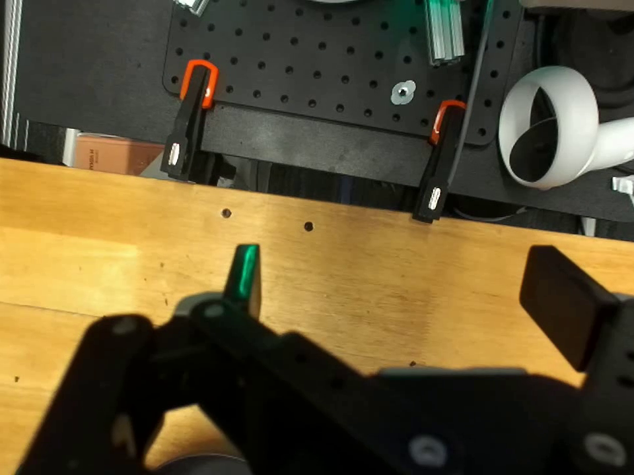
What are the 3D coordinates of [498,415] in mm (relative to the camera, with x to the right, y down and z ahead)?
(32, 31, 85)

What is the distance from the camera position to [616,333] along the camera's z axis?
10.0 centimetres

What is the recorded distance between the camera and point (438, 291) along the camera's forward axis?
469mm

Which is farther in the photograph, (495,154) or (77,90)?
(77,90)

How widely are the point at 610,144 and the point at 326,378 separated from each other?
0.413 meters

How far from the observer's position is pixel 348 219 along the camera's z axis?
1.547ft

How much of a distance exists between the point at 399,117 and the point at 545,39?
0.143 m

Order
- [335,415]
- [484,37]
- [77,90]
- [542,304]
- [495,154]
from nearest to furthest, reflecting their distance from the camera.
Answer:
1. [335,415]
2. [542,304]
3. [484,37]
4. [495,154]
5. [77,90]

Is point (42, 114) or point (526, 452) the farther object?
point (42, 114)

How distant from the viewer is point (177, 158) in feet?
1.446

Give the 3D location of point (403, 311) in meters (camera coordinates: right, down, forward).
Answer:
(0.084, 0.072, 0.472)

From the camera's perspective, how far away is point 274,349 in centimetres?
9.2

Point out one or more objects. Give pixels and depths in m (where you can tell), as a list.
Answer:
- dark perforated plate (312, 86): 0.450 m
- white ring-shaped controller (583, 131)

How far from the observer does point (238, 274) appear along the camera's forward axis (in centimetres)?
13.3

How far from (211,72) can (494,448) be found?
434 mm

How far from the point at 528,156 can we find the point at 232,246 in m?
0.286

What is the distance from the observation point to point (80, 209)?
0.491 meters

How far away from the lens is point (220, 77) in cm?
45.6
